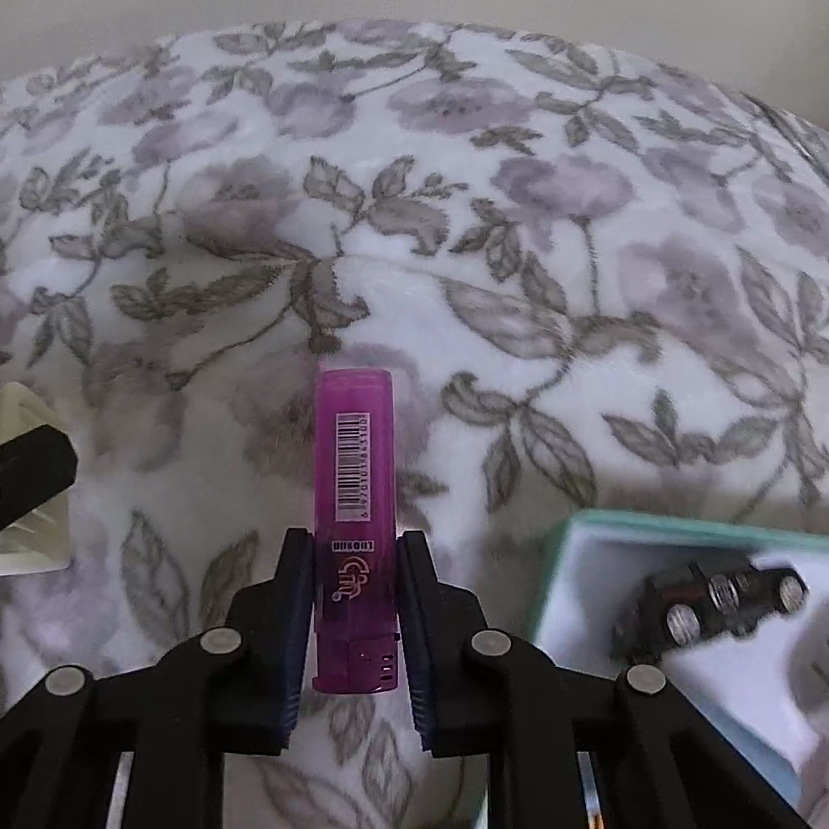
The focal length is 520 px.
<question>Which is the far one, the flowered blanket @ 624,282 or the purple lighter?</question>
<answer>the flowered blanket</answer>
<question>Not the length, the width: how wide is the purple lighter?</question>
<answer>1.8 cm</answer>
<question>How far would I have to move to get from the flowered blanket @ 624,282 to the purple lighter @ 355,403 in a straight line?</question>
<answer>14.1 cm</answer>
